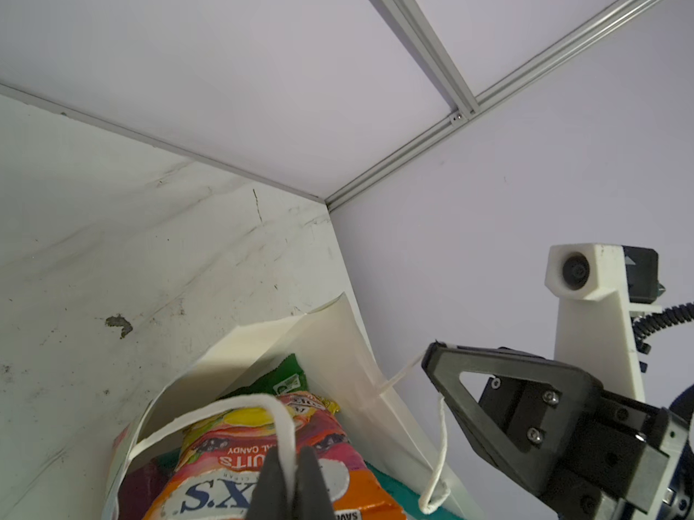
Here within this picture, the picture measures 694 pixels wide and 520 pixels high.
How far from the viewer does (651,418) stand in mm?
207

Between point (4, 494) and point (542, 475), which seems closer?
point (542, 475)

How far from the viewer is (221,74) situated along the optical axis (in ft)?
1.712

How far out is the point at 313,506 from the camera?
0.237 feet

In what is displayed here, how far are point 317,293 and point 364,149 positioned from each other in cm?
33.1

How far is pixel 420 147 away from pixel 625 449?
2.549 ft

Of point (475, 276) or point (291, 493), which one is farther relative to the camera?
point (475, 276)

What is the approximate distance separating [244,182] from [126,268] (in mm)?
329

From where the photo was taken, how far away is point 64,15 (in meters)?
0.369

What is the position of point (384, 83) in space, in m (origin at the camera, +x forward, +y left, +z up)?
(0.680, -0.062, 0.298)

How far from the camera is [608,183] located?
2.445ft

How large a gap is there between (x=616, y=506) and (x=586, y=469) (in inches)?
0.64

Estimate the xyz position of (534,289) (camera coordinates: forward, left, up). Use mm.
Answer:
(793, -362, -54)

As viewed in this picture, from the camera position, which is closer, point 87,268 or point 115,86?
point 87,268

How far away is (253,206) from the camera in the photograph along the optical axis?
28.06 inches

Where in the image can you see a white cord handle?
(231, 405)

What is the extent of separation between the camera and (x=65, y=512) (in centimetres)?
30.1

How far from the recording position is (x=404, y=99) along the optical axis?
747 mm
